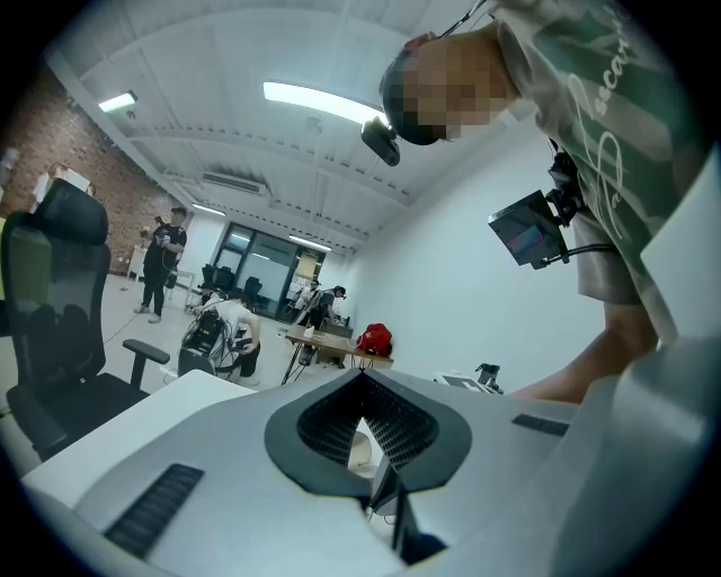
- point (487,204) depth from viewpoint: 104.4 cm
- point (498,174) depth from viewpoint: 96.1 cm
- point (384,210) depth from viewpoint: 297.0 cm
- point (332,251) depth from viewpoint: 474.4 cm
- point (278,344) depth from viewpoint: 299.5 cm
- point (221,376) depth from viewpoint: 121.4 cm
